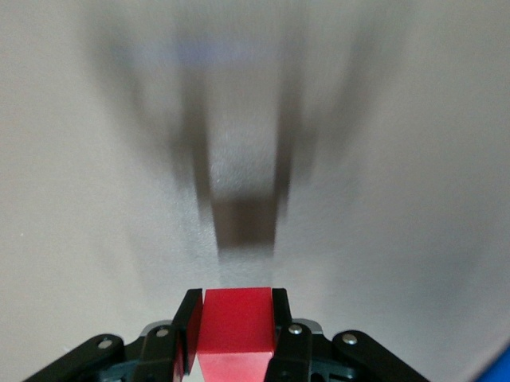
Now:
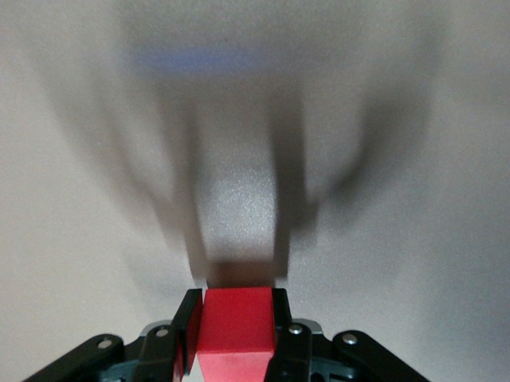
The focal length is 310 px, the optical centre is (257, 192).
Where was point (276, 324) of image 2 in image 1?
on the gripper
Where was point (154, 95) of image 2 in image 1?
[235, 240]
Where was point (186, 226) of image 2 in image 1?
hidden
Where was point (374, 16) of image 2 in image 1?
[359, 216]
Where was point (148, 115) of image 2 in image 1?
[228, 248]
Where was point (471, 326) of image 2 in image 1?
hidden
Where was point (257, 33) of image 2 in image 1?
[299, 219]
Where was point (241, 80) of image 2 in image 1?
[286, 237]
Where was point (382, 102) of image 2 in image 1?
[358, 249]
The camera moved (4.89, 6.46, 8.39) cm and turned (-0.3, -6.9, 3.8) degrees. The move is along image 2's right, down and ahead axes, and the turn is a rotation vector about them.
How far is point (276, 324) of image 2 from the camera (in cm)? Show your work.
In image 1: it moves with the camera, so can't triangulate
Depth by eye ≈ 12.5 cm
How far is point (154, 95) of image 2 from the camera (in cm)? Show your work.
In image 1: (235, 240)
Lens distortion: small
With the camera's turn undone = (235, 240) rotated by (0.3, 6.9, -3.8) degrees = (276, 238)
Shift in y = 238 − 95 = 143 px
Pixels from centre = 238 − 192 = 46 px
Depth = (focal length × move down − pixels from centre × move ahead) ÷ shift = (310 × 6.46 − 46 × 8.39) ÷ 143 = (2002.6 − 385.94) ÷ 143 = 1616.66 ÷ 143 = 11.3 cm
